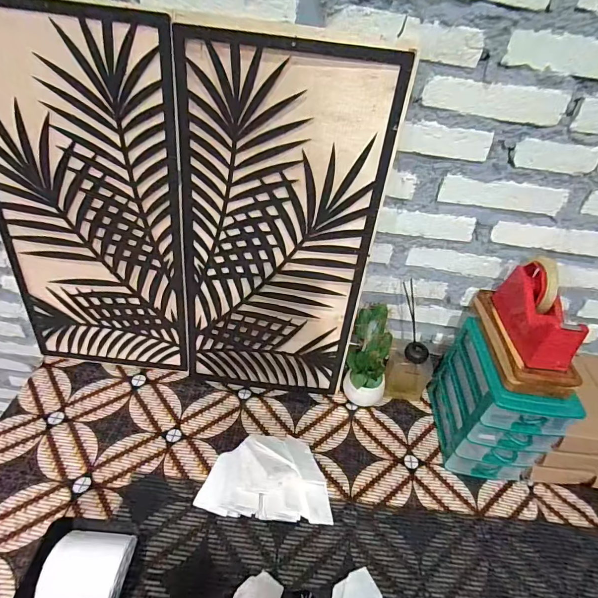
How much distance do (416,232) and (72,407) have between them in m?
0.684

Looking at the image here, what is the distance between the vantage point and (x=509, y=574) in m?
0.587

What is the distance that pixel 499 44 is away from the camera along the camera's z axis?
0.488m

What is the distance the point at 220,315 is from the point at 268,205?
23.0 cm

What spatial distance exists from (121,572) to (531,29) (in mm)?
817

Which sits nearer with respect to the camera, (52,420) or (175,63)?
(175,63)

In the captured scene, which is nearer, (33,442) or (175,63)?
(175,63)

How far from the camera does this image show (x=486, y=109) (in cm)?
53.5

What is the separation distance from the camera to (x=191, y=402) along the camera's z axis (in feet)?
2.459

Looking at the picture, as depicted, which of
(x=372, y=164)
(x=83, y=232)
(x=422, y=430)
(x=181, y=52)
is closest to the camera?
(x=181, y=52)

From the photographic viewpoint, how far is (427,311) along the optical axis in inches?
30.38

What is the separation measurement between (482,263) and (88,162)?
653 millimetres

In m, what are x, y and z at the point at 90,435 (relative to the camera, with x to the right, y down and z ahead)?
(-0.363, 0.238, 0.675)

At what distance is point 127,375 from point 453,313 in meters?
0.653

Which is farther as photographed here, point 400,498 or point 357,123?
point 400,498

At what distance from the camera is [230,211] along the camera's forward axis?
614 mm

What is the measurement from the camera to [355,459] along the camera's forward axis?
2.307 feet

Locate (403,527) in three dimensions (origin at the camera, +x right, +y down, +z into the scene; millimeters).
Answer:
(163, 359, 623)

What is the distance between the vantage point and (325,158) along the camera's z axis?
22.13 inches

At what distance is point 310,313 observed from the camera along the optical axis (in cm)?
71.1

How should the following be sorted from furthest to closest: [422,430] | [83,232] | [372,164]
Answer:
[422,430]
[83,232]
[372,164]

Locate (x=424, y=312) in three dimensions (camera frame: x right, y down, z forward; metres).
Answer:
(0.243, 0.026, 0.772)

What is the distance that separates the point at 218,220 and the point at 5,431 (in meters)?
0.511
